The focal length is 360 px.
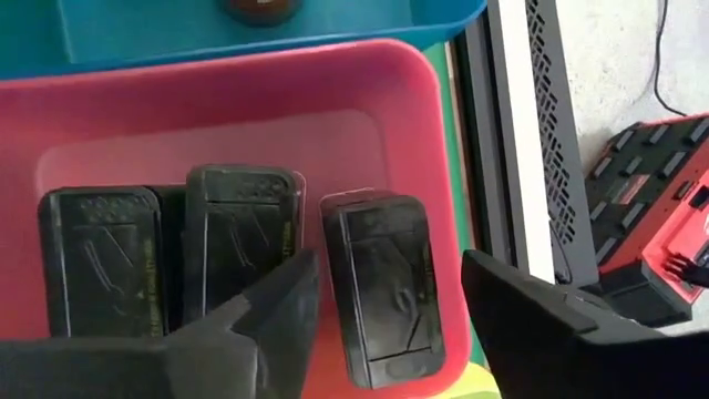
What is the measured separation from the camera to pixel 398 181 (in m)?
0.173

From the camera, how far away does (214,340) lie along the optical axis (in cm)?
5.5

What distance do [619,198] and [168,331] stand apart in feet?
3.614

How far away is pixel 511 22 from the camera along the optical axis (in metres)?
0.174

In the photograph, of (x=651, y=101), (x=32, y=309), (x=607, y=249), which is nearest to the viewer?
(x=32, y=309)

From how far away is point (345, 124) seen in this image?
0.609ft

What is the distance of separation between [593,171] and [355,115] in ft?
3.801

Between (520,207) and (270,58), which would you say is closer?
(270,58)

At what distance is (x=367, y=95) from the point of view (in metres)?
0.162

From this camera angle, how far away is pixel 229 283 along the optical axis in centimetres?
10.1

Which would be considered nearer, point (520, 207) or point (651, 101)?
point (520, 207)

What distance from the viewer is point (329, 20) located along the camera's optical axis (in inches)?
7.19

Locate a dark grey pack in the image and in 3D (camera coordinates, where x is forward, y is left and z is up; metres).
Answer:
(382,277), at (0.107, -0.008, -0.023)

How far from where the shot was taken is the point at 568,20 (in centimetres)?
111.6

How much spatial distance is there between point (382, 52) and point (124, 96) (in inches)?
3.62

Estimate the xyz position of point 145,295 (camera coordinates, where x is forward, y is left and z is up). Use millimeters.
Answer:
(98, 58, -26)

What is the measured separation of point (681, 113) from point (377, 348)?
154.4cm

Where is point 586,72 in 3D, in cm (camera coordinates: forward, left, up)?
(112.8, -72.8, 41.0)
